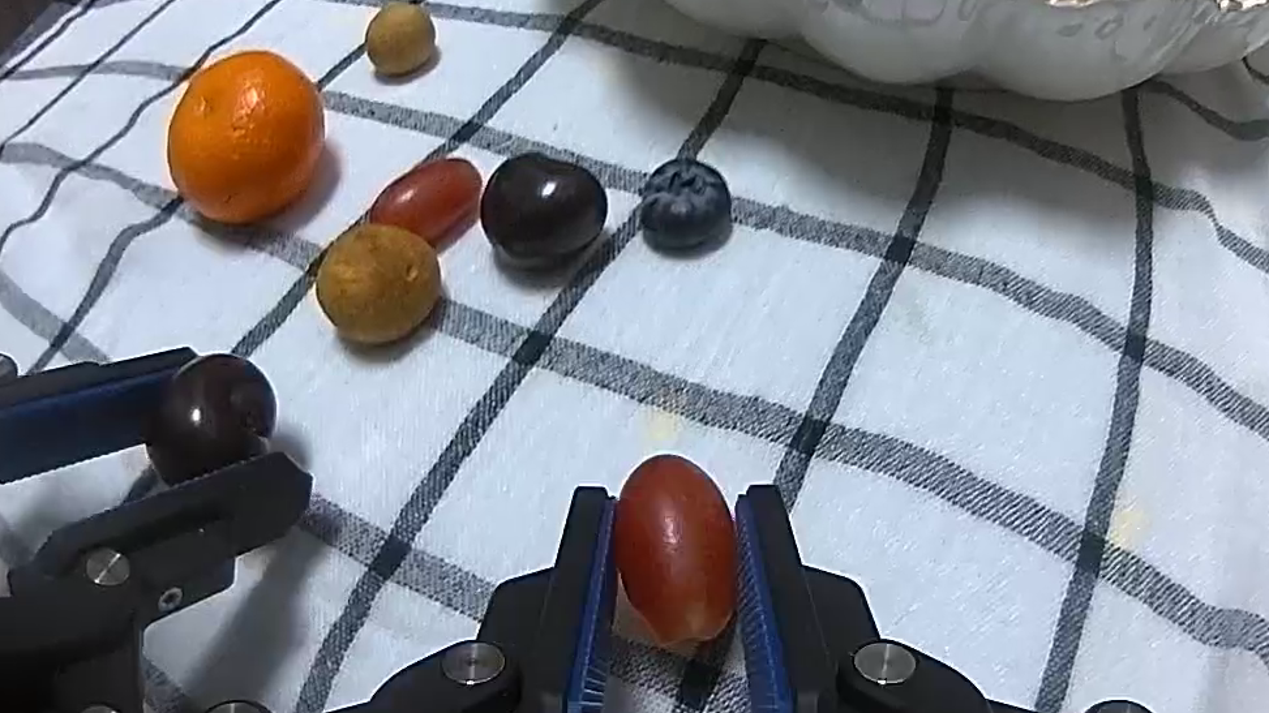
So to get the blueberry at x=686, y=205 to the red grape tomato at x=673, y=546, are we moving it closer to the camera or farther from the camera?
closer

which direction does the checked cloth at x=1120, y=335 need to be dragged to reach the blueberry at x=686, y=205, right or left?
left

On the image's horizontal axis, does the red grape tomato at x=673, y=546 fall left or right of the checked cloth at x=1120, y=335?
left

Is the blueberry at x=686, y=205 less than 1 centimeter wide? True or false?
False

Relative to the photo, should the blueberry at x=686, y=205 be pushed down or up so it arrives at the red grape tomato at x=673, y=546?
down

